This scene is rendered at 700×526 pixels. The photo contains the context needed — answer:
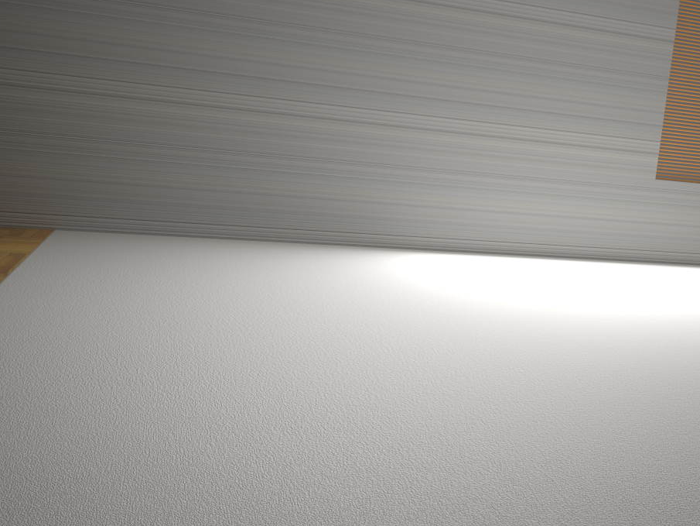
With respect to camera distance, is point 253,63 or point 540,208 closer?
point 253,63

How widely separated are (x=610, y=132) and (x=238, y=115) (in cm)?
284

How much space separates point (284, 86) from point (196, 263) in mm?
1485

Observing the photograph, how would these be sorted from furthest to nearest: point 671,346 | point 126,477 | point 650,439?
point 671,346, point 650,439, point 126,477

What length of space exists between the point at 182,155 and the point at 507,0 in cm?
255

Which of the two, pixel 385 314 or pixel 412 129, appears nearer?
pixel 385 314

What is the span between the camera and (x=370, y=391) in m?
2.04

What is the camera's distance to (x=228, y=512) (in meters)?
1.33

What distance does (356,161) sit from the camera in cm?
471

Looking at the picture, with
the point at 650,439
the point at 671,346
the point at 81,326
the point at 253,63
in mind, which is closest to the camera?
the point at 650,439

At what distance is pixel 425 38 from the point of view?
15.3 ft

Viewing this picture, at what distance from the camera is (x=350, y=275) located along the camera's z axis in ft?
12.3

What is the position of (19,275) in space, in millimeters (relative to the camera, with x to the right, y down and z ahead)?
(-1455, 53, 3019)

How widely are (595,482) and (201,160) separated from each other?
135 inches

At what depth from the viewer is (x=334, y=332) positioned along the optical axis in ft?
8.57

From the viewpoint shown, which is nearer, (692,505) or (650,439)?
(692,505)

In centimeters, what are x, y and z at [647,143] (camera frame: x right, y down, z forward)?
(232, -93, 530)

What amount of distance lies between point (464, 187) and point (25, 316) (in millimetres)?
3297

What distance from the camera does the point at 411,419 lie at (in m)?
1.86

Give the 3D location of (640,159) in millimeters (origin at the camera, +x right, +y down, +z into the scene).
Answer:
(2267, -804, 5308)

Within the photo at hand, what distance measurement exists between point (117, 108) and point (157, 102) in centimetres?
25

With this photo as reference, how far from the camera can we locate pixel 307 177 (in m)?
4.64

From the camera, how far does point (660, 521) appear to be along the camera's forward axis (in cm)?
147
